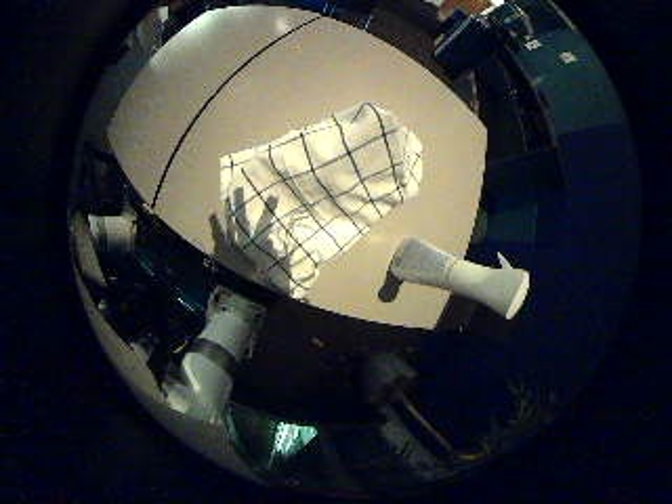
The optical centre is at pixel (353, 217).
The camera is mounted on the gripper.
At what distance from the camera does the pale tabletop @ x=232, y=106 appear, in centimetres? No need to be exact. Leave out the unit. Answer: 25
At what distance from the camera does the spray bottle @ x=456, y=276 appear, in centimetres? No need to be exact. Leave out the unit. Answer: 19
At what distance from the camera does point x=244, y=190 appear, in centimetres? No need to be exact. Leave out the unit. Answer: 22
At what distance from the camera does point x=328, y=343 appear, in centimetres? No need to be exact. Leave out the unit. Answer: 110
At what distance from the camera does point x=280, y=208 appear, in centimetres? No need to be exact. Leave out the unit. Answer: 26
